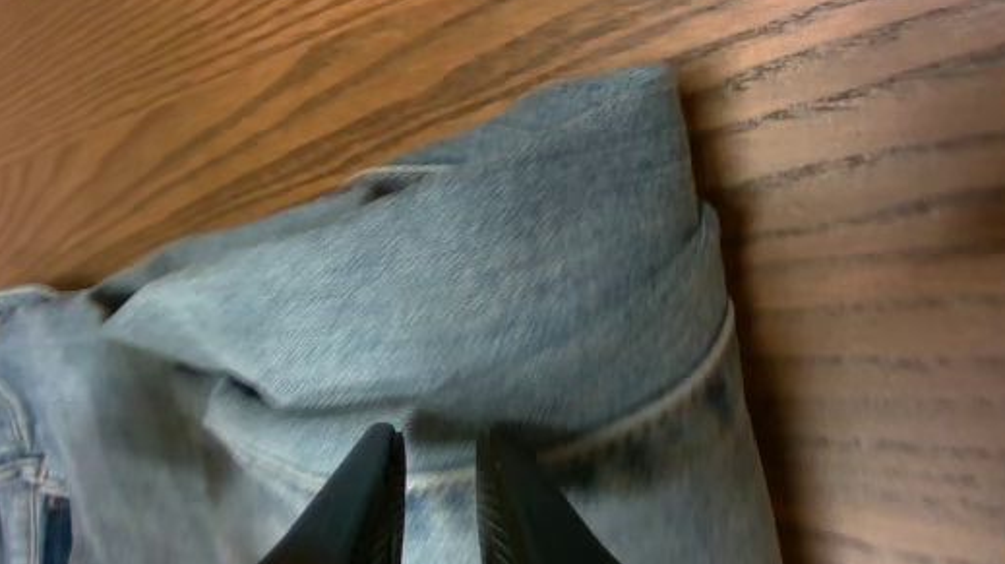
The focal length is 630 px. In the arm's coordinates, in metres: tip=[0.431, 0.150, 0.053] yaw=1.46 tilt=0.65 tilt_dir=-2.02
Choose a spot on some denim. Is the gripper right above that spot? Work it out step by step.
Denim: pixel (463, 270)
Spot straight below the gripper: (517, 394)
Offset right in the picture: about -0.011 m
Offset up in the picture: about 0.022 m
Picture right, in the arm's axes = (cos(yaw), sin(yaw)) = (cos(1.46), sin(1.46)) = (0.111, 0.994)
Picture up, in the arm's axes = (-sin(yaw), cos(yaw)) = (-0.994, 0.111)
Move = offset right * picture right + offset up * picture up = -0.011 * (0.111, 0.994) + 0.022 * (-0.994, 0.111) = (-0.023, -0.008) m
Target = tip + move = (0.431, 0.150) + (-0.023, -0.008) = (0.408, 0.142) m
Distance to move = sqrt((-0.023)^2 + (-0.008)^2) = 0.024 m
Lined up (within 0.02 m)? 0.024 >= 0.02, so no
